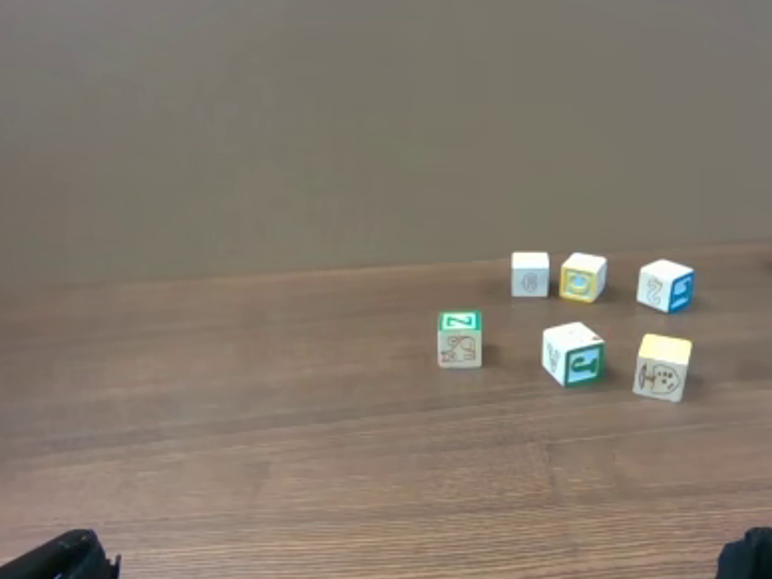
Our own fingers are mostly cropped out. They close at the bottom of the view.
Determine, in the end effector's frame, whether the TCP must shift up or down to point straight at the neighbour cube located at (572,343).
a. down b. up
a
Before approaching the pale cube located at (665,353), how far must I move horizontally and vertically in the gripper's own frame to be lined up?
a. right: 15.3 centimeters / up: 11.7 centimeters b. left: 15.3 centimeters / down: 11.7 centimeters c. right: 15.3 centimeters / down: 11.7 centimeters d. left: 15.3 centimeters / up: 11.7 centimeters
c
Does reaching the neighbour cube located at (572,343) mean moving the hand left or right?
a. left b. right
b
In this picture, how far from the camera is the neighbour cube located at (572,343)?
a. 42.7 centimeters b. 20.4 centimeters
a
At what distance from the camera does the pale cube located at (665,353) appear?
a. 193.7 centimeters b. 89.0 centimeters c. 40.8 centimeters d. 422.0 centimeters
c
